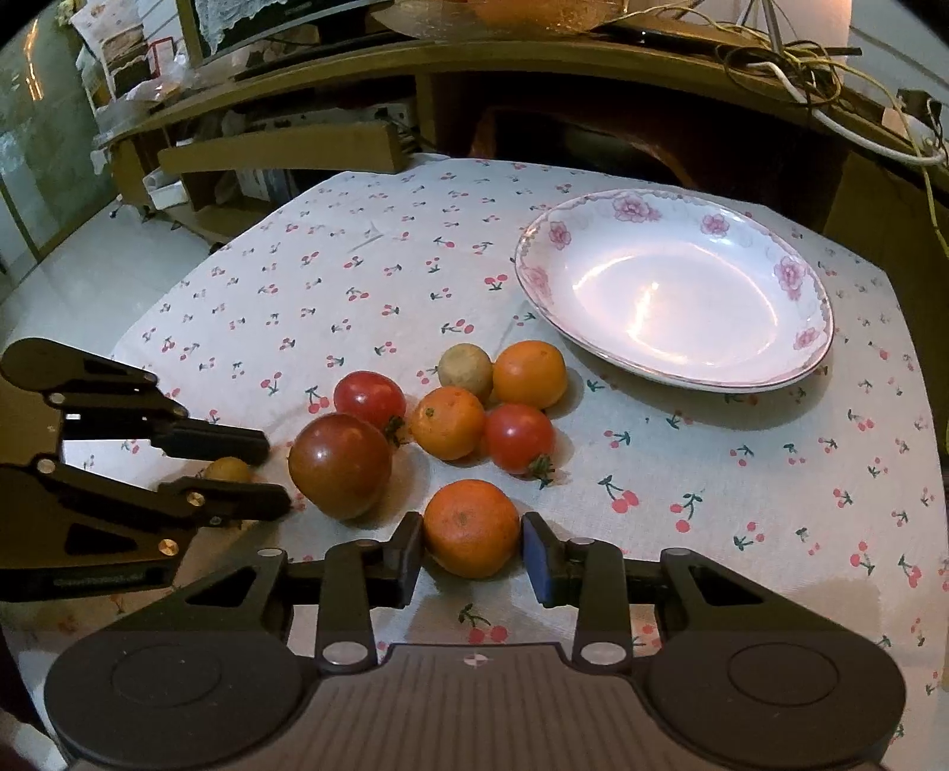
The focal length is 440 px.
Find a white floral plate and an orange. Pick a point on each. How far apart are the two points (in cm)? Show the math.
White floral plate: pixel (674, 287), depth ≈ 23.4 cm
Orange: pixel (469, 523), depth ≈ 13.6 cm
Offset in the image plane ≈ 16.1 cm
Depth offset = 23.4 - 13.6 = 9.8 cm
Distance = √(offset in the image plane² + depth offset²) = √(16.1² + 9.8²) = 18.8 cm
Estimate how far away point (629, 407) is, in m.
0.194
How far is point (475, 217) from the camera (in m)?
0.315
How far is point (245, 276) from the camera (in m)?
0.303
